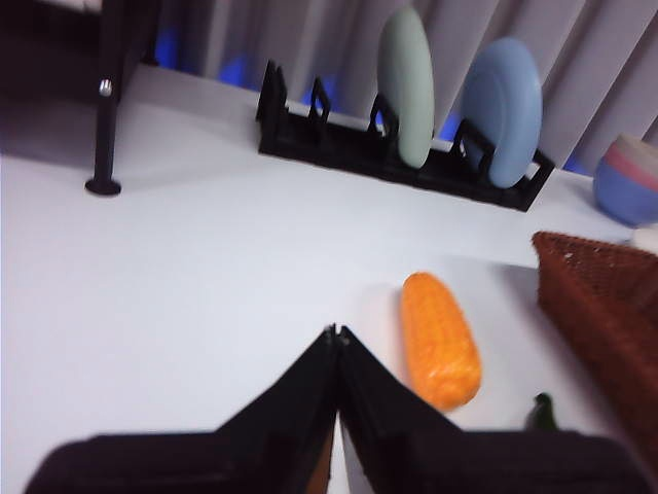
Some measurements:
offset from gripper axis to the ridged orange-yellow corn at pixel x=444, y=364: 0.070 meters to the right / 0.105 meters down
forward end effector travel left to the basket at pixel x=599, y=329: 0.218 meters
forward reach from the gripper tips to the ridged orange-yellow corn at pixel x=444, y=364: 0.142 meters
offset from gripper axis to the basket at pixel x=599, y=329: 0.213 meters to the right / 0.123 meters down
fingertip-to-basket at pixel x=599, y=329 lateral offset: 0.213 meters to the right
